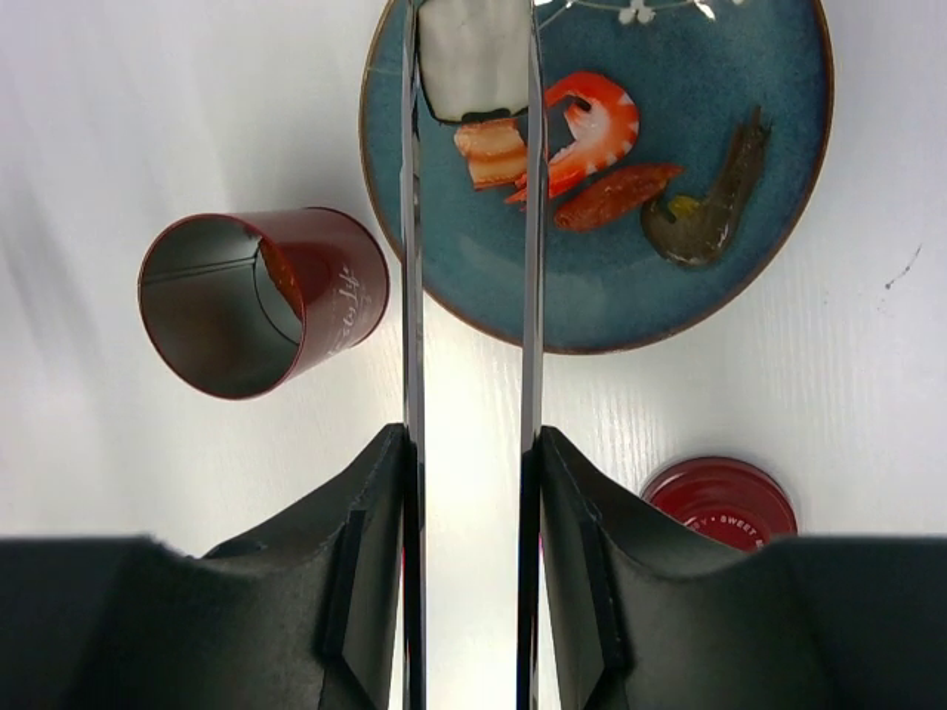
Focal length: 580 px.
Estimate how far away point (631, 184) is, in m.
0.271
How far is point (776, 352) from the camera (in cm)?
30.0
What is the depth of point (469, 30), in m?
0.118
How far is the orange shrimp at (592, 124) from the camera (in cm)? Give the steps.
Actual size ~ 4.7 cm
Endpoints: (590, 71), (594, 171)
Apparent size = sqrt((594 - 590)**2 + (171 - 71)**2) = 100 px
Depth = focal length * actual size / apparent size = 580 * 4.7 / 100 = 27.3 cm
